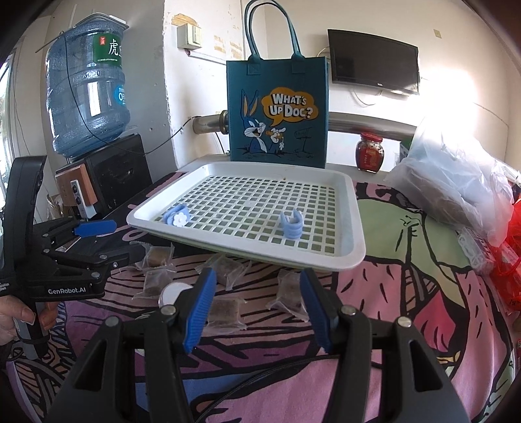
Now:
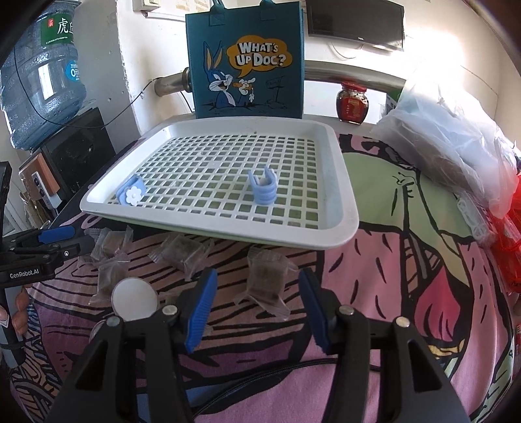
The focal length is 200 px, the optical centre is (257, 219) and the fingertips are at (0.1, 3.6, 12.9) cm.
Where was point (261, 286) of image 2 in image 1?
[288, 297]
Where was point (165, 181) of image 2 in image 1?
[207, 212]
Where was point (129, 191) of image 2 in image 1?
[177, 216]
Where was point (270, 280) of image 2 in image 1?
[295, 293]
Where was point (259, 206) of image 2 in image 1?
[288, 240]
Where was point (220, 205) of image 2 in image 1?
[256, 237]
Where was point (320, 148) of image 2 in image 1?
[339, 195]
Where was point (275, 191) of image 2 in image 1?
[301, 228]
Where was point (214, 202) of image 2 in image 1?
[251, 234]
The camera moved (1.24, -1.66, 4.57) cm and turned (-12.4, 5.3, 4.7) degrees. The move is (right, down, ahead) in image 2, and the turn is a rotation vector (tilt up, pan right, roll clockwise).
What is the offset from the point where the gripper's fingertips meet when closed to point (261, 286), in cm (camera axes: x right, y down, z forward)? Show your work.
Same point in image 1: (288, 297)
Lens distortion: small
Without the rotation = (288, 297) rotated by (12.4, -5.3, -4.7) degrees = (272, 248)
Parallax in y = 248 - 286 = -38 px
Pixels from centre = 248 - 219 = 29 px
Depth = (focal length * move down - pixels from centre * move ahead) / parallax = (200 * (-1.66) - 29 * 4.57) / (-38) = (-332 - 132.53) / (-38) = -464.53 / (-38) = 12.2 cm
Right of the camera: about 0.2 cm
Down from the camera: about 4.3 cm
From the fingertips = (right, down, depth) - fingertips = (0.2, 4.3, 12.2) - (0.1, 3.6, 12.9) = (0.1, 0.7, -0.7) cm
Between the fingers? yes
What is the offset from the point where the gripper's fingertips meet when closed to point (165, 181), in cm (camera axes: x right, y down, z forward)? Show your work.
Same point in image 1: (207, 212)
Lens distortion: too large to triangulate
Depth: about 23.5 cm
Right of the camera: about -11.9 cm
Down from the camera: about -5.0 cm
From the fingertips = (right, down, depth) - fingertips = (-11.9, -5.0, 23.5) - (0.1, 3.6, 12.9) = (-12.0, -8.6, 10.6) cm
Between the fingers? no
